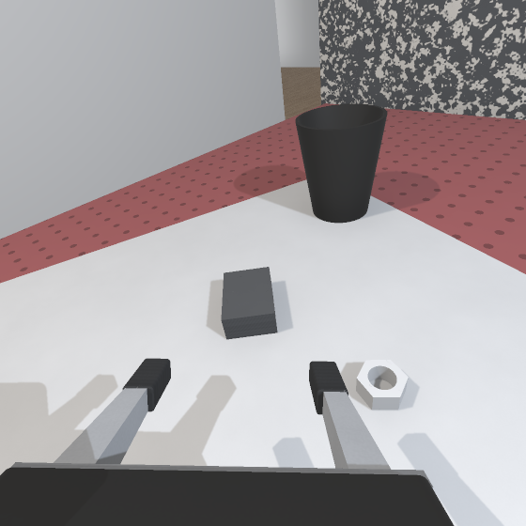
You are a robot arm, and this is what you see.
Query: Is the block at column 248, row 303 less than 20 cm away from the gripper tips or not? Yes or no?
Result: Yes.
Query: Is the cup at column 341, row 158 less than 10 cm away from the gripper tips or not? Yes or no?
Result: No.
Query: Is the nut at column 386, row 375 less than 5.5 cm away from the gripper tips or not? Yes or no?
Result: No.
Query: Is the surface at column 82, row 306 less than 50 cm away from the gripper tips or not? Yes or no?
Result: Yes.
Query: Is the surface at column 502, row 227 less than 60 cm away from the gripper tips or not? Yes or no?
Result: Yes.
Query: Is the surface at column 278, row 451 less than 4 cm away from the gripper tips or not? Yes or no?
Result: No.
